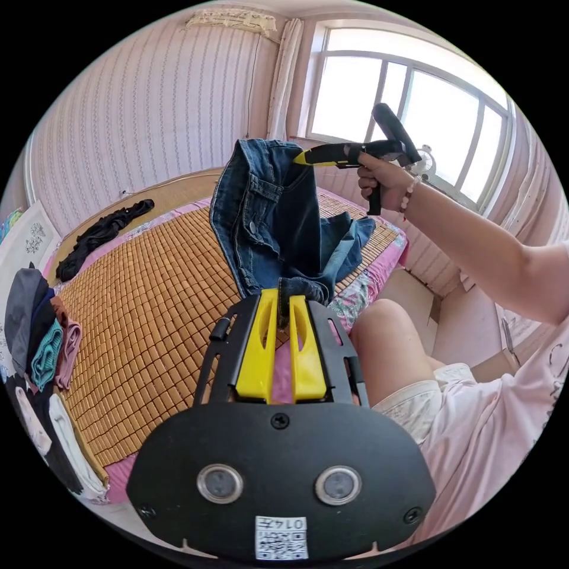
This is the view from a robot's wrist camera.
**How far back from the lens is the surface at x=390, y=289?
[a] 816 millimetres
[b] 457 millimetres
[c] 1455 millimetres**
[c] 1455 millimetres

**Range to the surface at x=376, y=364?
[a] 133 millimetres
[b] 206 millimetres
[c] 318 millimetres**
[c] 318 millimetres

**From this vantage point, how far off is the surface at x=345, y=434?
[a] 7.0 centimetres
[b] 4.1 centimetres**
[b] 4.1 centimetres

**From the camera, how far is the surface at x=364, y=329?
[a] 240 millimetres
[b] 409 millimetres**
[b] 409 millimetres

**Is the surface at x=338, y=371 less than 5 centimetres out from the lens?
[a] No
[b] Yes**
[a] No

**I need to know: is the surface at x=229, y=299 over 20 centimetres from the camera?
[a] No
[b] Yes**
[b] Yes

